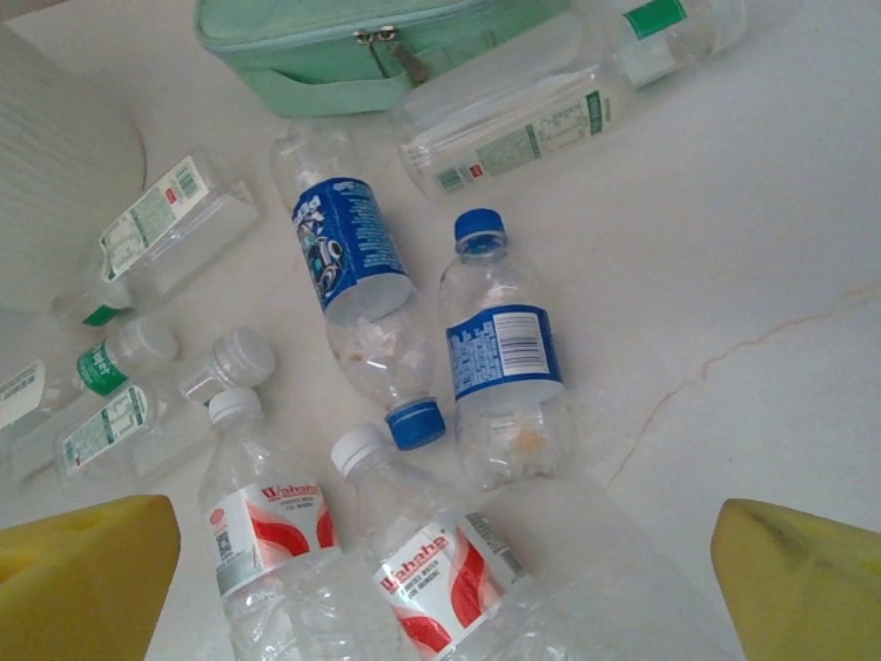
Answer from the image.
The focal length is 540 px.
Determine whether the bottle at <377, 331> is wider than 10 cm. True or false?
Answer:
False
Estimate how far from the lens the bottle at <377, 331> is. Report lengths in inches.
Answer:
12.2 in, roughly.
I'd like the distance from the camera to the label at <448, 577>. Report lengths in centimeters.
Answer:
That's 24.7 cm.
